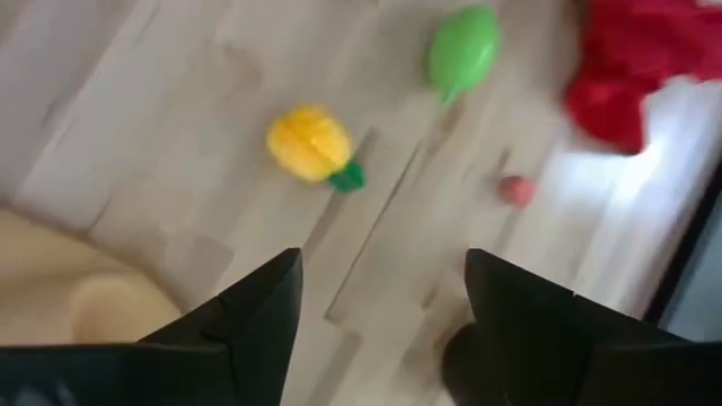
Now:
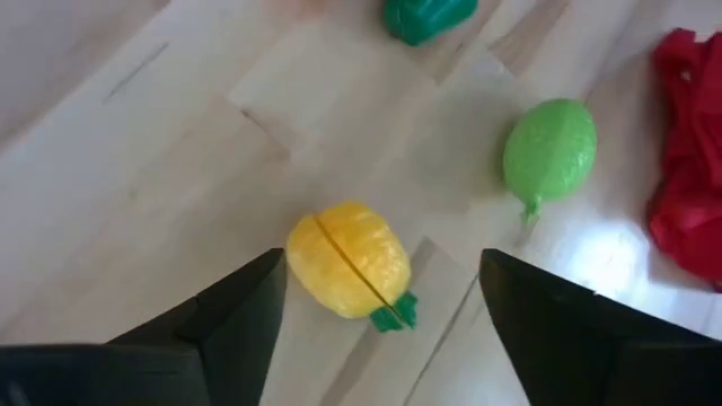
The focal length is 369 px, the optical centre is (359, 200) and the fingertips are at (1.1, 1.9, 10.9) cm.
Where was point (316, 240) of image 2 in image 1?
[284, 133]
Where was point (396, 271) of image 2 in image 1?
[340, 145]
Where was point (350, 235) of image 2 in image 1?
[305, 125]
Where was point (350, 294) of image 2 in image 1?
[310, 165]
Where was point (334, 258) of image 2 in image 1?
[296, 142]
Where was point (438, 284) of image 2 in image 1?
[384, 158]
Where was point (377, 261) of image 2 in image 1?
[325, 141]
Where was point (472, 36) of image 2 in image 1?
out of view
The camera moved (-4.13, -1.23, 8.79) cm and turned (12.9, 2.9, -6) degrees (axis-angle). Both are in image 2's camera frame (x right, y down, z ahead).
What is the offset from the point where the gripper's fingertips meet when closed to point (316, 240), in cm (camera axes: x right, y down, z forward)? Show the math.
In image 1: (284, 133)
Lens distortion: small
Corrected for the turn = (284, 133) rotated by (-12.9, -2.9, 6) degrees = (269, 208)
Disparity in x = 269 - 316 = -47 px
Pixels from centre = 269 - 359 = -90 px
Depth = (focal length * move right - pixels from centre * move ahead) / disparity = (369 * (-4.13) - (-90) * 8.79) / (-47) = (-1523.97 - (-791.1)) / (-47) = -732.87 / (-47) = 15.6 cm
Right of the camera = (x - centre x) * depth / focal length = (316 - 359) * 15.6 / 369 = -1.8 cm
Down from the camera = (y - centre y) * depth / focal length = (240 - 200) * 15.6 / 369 = 1.7 cm
Offset = (right, down, depth) - fingertips = (-1.8, 1.7, 15.6) - (1.1, 1.9, 10.9) = (-2.9, -0.2, 4.7) cm
Between the fingers? no
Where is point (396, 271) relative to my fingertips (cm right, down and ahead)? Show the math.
In image 1: (340, 145)
Lens distortion: small
Corrected for the turn = (340, 145) rotated by (-12.9, -2.9, 6) degrees = (323, 226)
Disparity in x = 323 - 396 = -73 px
Pixels from centre = 323 - 359 = -36 px
Depth = (focal length * move right - pixels from centre * move ahead) / disparity = (369 * (-4.13) - (-36) * 8.79) / (-73) = (-1523.97 - (-316.44)) / (-73) = -1207.53 / (-73) = 16.5 cm
Right of the camera = (x - centre x) * depth / focal length = (396 - 359) * 16.5 / 369 = 1.7 cm
Down from the camera = (y - centre y) * depth / focal length = (271 - 200) * 16.5 / 369 = 3.2 cm
Offset = (right, down, depth) - fingertips = (1.7, 3.2, 16.5) - (1.1, 1.9, 10.9) = (0.6, 1.3, 5.6) cm
Between the fingers? no
